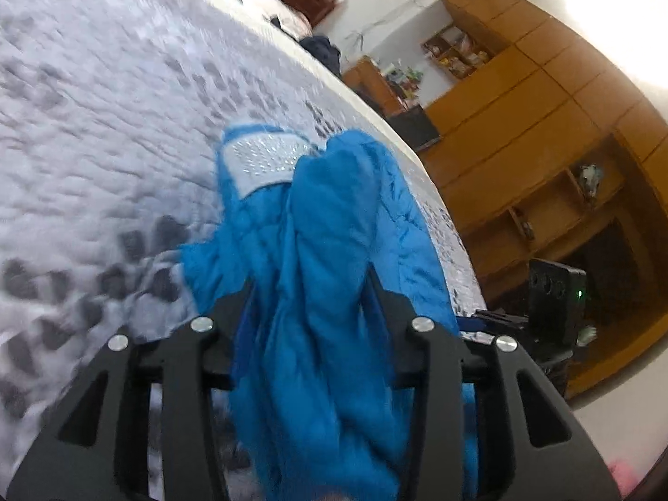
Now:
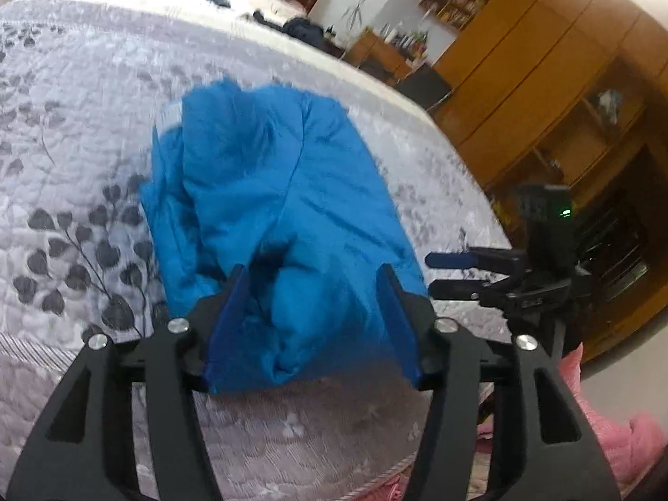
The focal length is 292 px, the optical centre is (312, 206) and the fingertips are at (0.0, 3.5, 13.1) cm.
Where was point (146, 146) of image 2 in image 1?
[180, 174]
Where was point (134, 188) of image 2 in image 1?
[164, 239]
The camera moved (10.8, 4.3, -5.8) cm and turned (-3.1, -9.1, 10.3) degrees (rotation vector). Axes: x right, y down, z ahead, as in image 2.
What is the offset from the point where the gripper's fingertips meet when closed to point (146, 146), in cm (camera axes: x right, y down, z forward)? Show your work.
Same point in image 1: (180, 174)
Lens distortion: too large to triangulate
Depth ≈ 27.8 cm
Right of the camera ≈ -18.2 cm
Down from the camera ≈ -6.5 cm
From the fingertips = (right, down, depth) − fingertips = (-18.2, -6.5, 27.8) − (0.0, 3.5, 13.1) = (-18.2, -10.0, 14.7) cm
Would closing now pinch that exact spot? no
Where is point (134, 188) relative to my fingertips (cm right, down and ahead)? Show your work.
Same point in image 1: (164, 239)
Lens distortion: too large to triangulate
Depth ≈ 24.1 cm
Right of the camera ≈ -17.1 cm
Down from the camera ≈ -1.7 cm
From the fingertips = (right, down, depth) − fingertips = (-17.1, -1.7, 24.1) − (0.0, 3.5, 13.1) = (-17.1, -5.2, 11.0) cm
Would closing now pinch that exact spot? no
